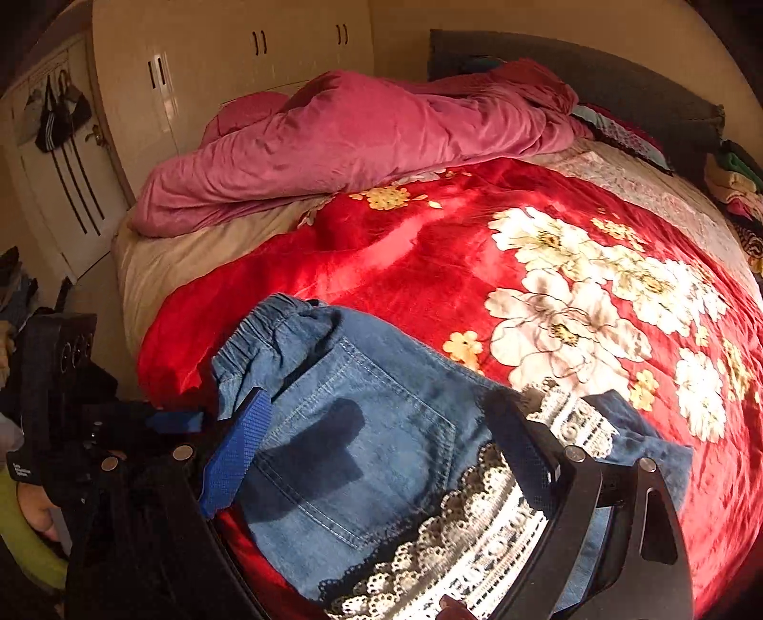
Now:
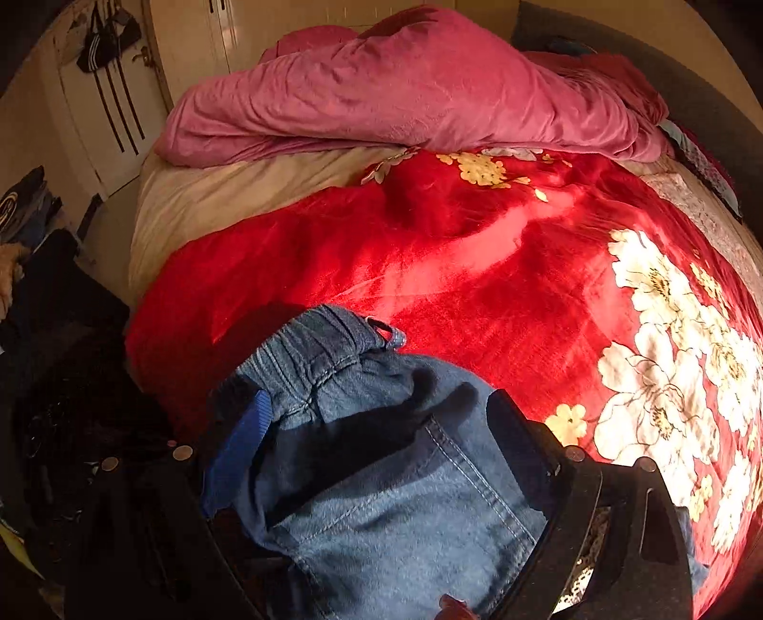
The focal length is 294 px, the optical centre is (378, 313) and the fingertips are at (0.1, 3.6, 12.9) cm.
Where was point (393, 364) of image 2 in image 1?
[317, 314]
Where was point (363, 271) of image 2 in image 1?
[302, 282]
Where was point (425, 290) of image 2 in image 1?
[346, 286]
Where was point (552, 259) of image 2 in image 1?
[438, 245]
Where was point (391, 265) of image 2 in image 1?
[320, 275]
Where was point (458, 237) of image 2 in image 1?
[364, 247]
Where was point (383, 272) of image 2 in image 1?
[316, 280]
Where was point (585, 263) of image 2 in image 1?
[466, 240]
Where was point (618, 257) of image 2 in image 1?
[499, 230]
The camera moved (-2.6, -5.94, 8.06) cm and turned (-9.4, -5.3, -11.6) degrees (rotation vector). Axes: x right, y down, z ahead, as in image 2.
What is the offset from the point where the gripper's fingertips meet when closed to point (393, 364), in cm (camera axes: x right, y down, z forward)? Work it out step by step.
Same point in image 1: (317, 314)
Lens distortion: small
With the camera's turn undone = (317, 314) rotated by (9.4, 5.3, 11.6) degrees = (350, 256)
Disparity in y = 256 - 364 = -108 px
Pixels from centre = 256 - 313 = -57 px
Depth = (focal length · move down - pixels from centre · move ahead) / disparity = (294 · (-5.94) - (-57) · 8.06) / (-108) = (-1746.36 - (-459.42)) / (-108) = -1286.94 / (-108) = 11.9 cm
Right of the camera = (x - centre x) · depth / focal length = (393 - 378) · 11.9 / 294 = 0.6 cm
Down from the camera = (y - centre y) · depth / focal length = (364 - 313) · 11.9 / 294 = 2.1 cm
Offset = (right, down, depth) - fingertips = (0.6, 2.1, 11.9) - (0.1, 3.6, 12.9) = (0.5, -1.5, -1.0) cm
Is that point where the fingertips would close? maybe
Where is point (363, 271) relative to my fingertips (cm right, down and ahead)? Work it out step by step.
Same point in image 1: (302, 282)
Lens distortion: small
With the camera's turn undone = (302, 282) rotated by (9.4, 5.3, 11.6) degrees = (341, 221)
Disparity in y = 221 - 271 = -50 px
Pixels from centre = 221 - 313 = -92 px
Depth = (focal length · move down - pixels from centre · move ahead) / disparity = (294 · (-5.94) - (-92) · 8.06) / (-50) = (-1746.36 - (-741.52)) / (-50) = -1004.84 / (-50) = 20.1 cm
Right of the camera = (x - centre x) · depth / focal length = (363 - 378) · 20.1 / 294 = -1.0 cm
Down from the camera = (y - centre y) · depth / focal length = (271 - 313) · 20.1 / 294 = -2.9 cm
Offset = (right, down, depth) - fingertips = (-1.0, -2.9, 20.1) - (0.1, 3.6, 12.9) = (-1.1, -6.5, 7.2) cm
Is that point where the fingertips would close? no
